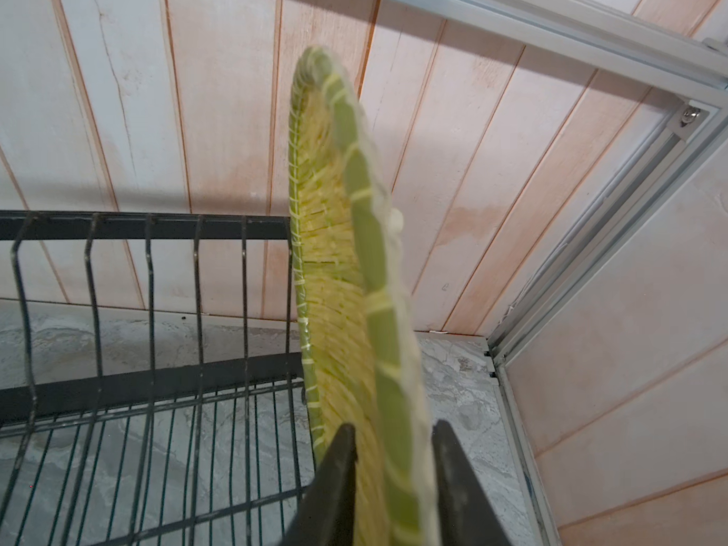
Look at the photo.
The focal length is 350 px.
Quick one: depth of the dish rack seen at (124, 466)? Answer in a sentence.
Answer:
Looking through the camera, the dish rack is about 306 mm away.
How do I reposition the tool tip sideways and up or down so it's aimed at the dish rack? Answer in a sentence.
Answer:
The planar move that aligns the end effector with the dish rack is 231 mm to the left and 215 mm down.
